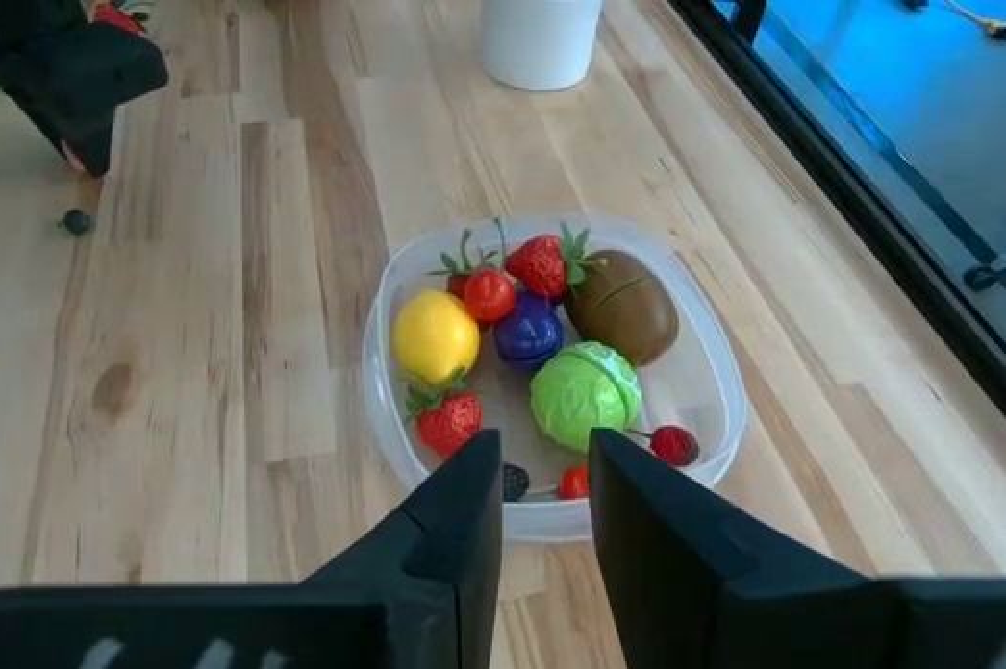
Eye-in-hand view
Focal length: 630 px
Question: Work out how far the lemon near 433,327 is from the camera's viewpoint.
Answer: That's 30.7 cm.

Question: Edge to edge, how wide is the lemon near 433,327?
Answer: roughly 4.3 cm

